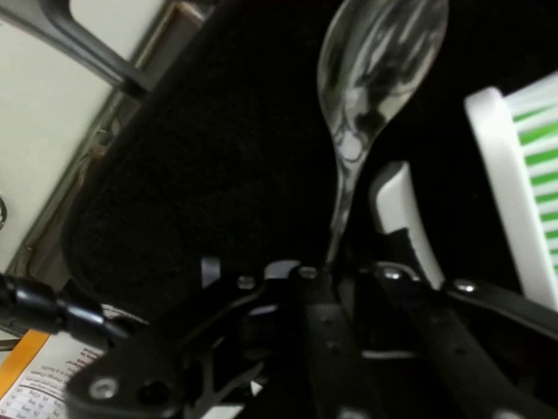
(1) Give me the range from the camera to the shiny metal spoon at pixel (380, 53).
Solution: About 125 millimeters
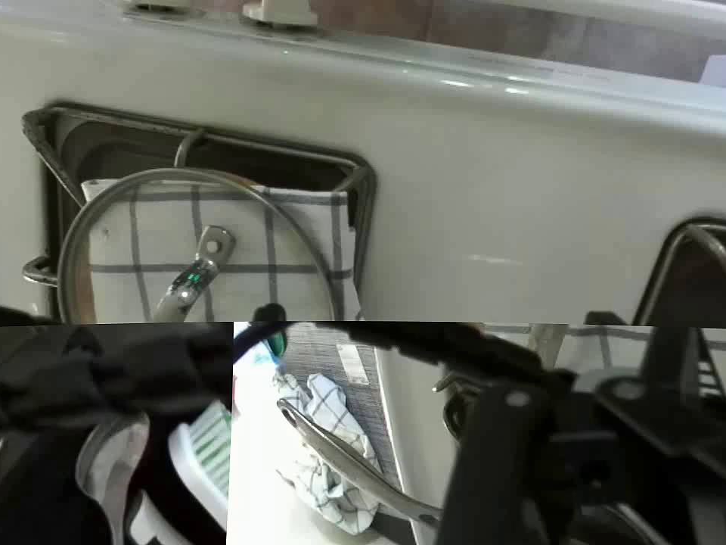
(2) Give me the range from the camera to the surface at (656, 228).
Solution: About 329 millimeters
